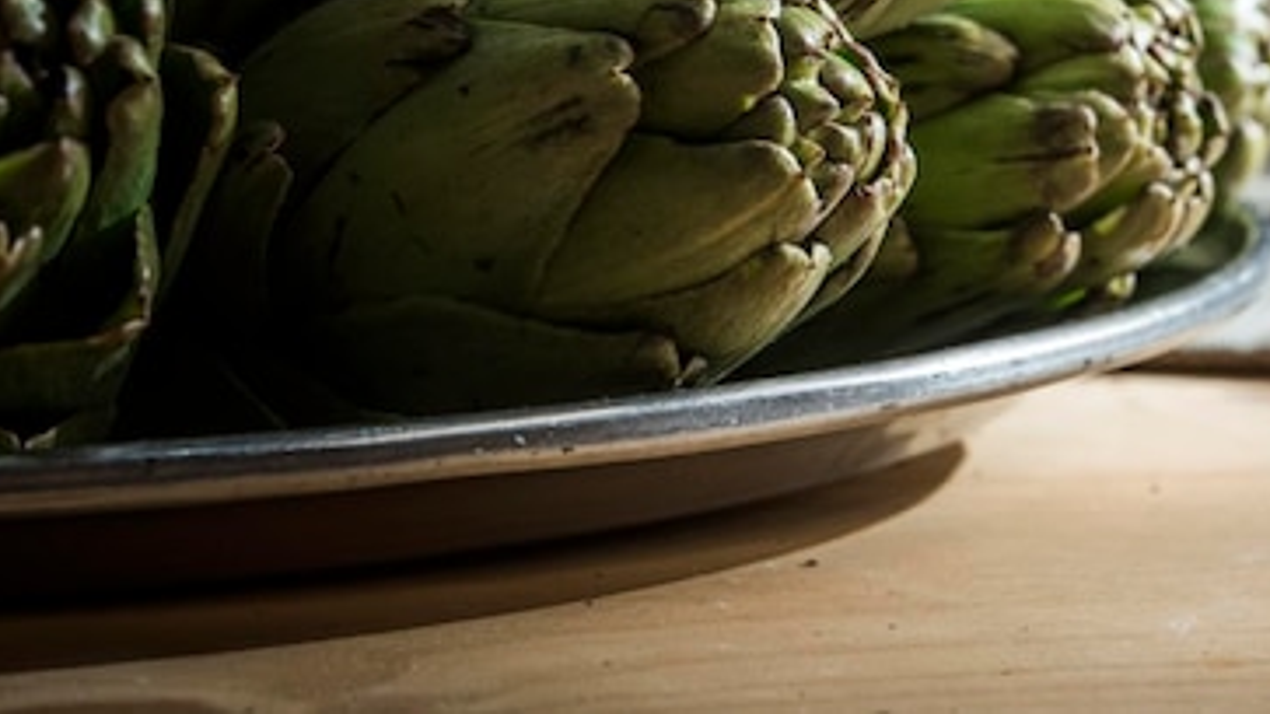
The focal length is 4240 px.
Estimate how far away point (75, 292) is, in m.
0.57
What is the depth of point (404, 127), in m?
0.59
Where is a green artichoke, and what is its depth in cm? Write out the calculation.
Location: (544, 176)
Endpoints: (194, 246), (900, 113)
Size in pixels = √((900 - 194)² + (246 - 113)²) = 718 px
Actual size ≈ 10.0 cm
Depth = focal length · actual size / size in pixels = 4240 · 10.0 / 718 = 59.1 cm
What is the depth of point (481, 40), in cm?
59.7
